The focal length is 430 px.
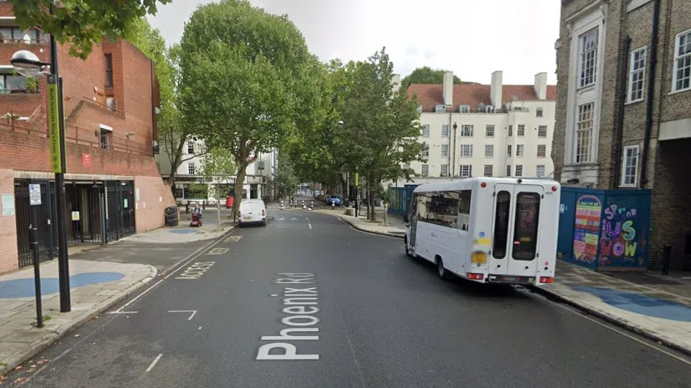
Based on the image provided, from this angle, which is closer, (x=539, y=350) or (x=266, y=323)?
(x=539, y=350)

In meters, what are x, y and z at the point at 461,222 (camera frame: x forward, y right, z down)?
(10.49, 2.91, 0.72)

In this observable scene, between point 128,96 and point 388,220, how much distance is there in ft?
64.3

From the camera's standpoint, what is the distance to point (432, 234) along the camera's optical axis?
12622 mm

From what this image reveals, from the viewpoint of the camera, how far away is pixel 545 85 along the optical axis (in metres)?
51.3

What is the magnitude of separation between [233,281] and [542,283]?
768 cm

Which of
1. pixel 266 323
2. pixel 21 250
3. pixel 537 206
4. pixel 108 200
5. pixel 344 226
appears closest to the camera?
pixel 266 323

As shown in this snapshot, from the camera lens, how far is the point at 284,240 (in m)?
20.7

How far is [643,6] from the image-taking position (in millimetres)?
13487

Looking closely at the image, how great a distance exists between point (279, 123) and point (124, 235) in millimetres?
13664

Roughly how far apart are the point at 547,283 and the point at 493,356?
15.8 feet

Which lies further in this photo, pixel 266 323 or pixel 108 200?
pixel 108 200

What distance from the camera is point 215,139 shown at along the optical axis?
32.3m

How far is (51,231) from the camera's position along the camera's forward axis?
1429 cm

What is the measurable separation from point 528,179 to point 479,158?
42132 mm

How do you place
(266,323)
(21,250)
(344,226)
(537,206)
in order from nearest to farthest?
(266,323) < (537,206) < (21,250) < (344,226)

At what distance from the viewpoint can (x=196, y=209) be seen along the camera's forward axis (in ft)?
90.8

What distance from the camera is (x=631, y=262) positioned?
1281 centimetres

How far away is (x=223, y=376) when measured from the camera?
5.35m

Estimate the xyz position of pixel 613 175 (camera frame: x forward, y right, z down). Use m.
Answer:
(14.58, 9.45, -0.65)

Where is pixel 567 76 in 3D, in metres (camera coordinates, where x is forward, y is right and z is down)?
(17.56, 9.32, -4.90)

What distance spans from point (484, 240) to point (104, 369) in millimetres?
7517
